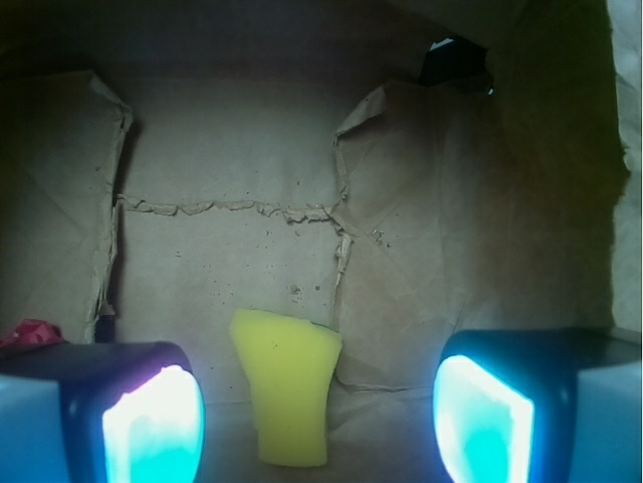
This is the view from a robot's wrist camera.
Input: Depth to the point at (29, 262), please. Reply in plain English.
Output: Approximately 14.3 cm.
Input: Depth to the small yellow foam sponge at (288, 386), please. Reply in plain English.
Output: Approximately 12.3 cm.
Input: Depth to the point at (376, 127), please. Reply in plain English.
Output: Approximately 15.9 cm.
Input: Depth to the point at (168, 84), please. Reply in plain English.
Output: Approximately 16.1 cm.
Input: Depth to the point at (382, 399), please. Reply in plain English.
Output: Approximately 15.7 cm.
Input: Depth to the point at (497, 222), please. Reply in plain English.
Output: Approximately 15.0 cm.
